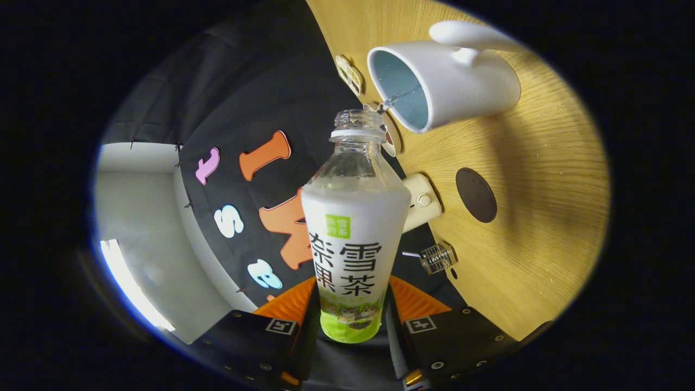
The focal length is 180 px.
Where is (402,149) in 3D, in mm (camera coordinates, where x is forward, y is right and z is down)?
(460, 140, -168)

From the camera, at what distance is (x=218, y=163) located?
78.2cm

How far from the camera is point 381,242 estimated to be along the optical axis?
0.084 meters

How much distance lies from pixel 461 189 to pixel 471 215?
2.51 inches

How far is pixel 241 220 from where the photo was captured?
81.5 centimetres

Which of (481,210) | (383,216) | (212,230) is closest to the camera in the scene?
(383,216)

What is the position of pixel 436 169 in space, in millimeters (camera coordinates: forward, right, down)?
(329, 172, -77)

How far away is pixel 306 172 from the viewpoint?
0.703m

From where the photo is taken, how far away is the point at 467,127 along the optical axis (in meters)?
0.169

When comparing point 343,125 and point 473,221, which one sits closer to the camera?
point 343,125

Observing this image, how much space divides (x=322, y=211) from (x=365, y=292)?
0.064 metres

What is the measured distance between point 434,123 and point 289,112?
789 millimetres

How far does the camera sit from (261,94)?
0.667 metres

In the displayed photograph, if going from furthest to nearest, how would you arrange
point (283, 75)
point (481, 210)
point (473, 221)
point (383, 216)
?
point (283, 75) > point (473, 221) > point (481, 210) > point (383, 216)

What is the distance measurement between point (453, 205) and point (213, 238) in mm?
1341

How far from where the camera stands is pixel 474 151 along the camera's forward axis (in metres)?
0.183

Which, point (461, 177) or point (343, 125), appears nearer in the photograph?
point (343, 125)

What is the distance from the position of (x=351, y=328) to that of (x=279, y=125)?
33.03 inches

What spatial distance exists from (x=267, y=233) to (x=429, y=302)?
85.2 cm

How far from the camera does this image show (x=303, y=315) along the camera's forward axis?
0.268 ft

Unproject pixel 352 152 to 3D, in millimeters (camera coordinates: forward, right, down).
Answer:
(87, 0, -29)

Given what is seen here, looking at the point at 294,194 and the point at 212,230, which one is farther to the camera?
the point at 212,230

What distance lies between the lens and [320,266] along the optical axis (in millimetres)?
96
